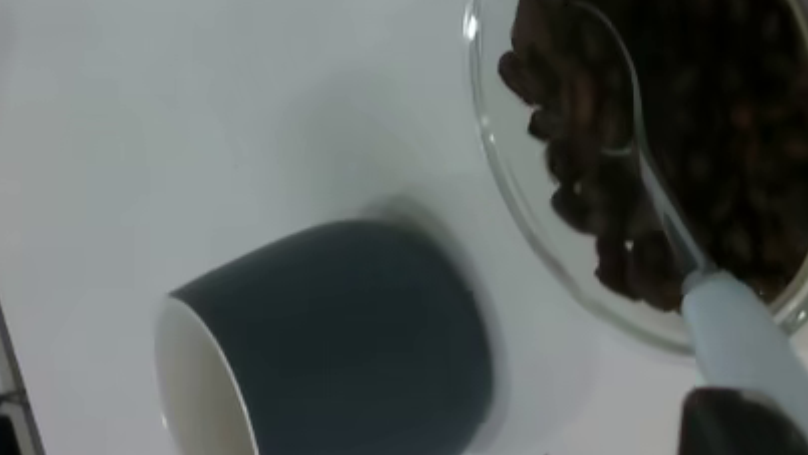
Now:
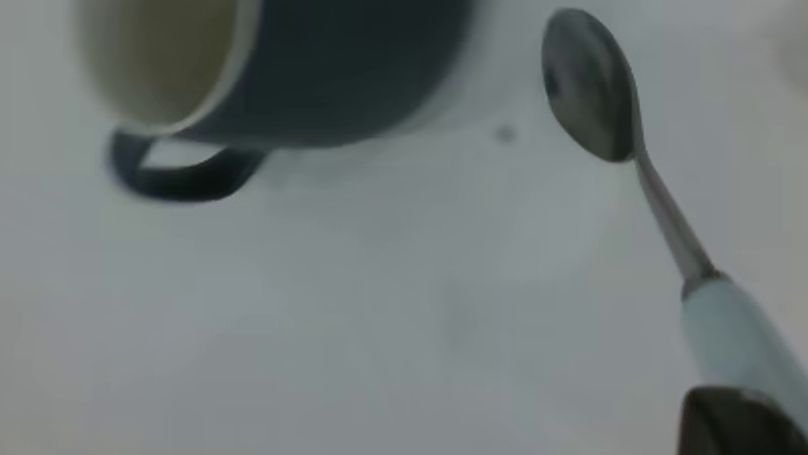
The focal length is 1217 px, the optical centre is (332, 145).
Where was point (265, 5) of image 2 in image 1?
[272, 448]
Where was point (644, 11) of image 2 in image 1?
[620, 374]
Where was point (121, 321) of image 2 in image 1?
out of view
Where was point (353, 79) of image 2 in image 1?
out of view
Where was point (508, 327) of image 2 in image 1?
out of view
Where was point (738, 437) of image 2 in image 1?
on the gripper
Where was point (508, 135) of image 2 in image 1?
out of view
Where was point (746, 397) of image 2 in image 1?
on the gripper
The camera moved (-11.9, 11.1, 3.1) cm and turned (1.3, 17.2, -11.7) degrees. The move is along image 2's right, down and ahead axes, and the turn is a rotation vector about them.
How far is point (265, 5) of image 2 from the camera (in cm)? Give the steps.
Match in image 1: (272, 448)
Lens distortion: small
Without the rotation = (272, 448) rotated by (-1.3, -17.2, 11.7) degrees = (-181, 441)
Parallax in x = -181 - 265 = -446 px
Pixels from centre = -181 - 332 = -513 px
Depth = (focal length * move right - pixels from centre * move ahead) / parallax = (1217 * (-11.9) - (-513) * 3.1) / (-446) = (-14482.3 - (-1590.3)) / (-446) = -12892 / (-446) = 28.9 cm
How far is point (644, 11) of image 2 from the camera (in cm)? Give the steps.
Match in image 1: (620, 374)
Lens distortion: small
Without the rotation = (620, 374) rotated by (-1.3, -17.2, 11.7) degrees = (198, 414)
Parallax in x = 198 - 644 = -446 px
Pixels from centre = 198 - 332 = -134 px
Depth = (focal length * move right - pixels from centre * move ahead) / parallax = (1217 * (-11.9) - (-134) * 3.1) / (-446) = (-14482.3 - (-415.4)) / (-446) = -14066.9 / (-446) = 31.5 cm
